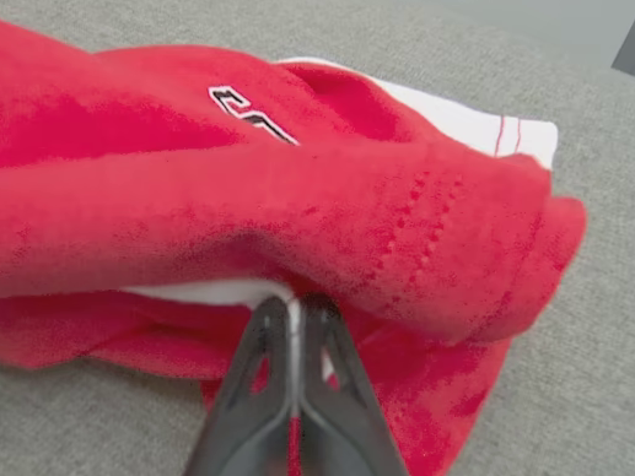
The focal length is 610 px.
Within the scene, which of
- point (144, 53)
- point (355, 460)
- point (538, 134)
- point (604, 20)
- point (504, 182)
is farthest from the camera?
point (604, 20)

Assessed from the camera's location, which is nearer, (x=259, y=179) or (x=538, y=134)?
(x=259, y=179)

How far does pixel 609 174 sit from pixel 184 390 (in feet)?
0.512

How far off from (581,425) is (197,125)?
0.333 ft

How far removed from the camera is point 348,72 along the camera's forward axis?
0.544 ft

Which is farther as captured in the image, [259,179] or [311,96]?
[311,96]

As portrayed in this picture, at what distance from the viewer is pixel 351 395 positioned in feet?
0.263

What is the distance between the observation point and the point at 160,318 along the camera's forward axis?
11.7 centimetres

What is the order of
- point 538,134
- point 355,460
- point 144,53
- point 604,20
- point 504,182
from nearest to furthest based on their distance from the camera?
point 355,460
point 504,182
point 144,53
point 538,134
point 604,20

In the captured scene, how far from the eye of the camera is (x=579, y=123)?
22.8 cm

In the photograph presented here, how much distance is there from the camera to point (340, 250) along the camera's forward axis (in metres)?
0.084

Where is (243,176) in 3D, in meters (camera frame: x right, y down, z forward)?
(-0.011, -0.009, 0.086)

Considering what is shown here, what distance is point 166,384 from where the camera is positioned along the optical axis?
0.122m

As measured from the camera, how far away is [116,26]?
0.735 feet

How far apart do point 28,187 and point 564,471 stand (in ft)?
0.369

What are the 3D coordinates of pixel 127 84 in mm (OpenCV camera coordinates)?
(-37, -30, 115)

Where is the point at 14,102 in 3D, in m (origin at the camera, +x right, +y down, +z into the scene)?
(-0.054, -0.024, 0.105)

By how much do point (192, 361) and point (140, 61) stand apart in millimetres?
79

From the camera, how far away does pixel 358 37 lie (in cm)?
25.0

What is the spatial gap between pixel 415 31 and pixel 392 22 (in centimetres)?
1.2

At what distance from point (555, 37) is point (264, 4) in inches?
15.35

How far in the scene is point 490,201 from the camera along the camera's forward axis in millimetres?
91

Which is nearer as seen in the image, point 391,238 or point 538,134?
point 391,238
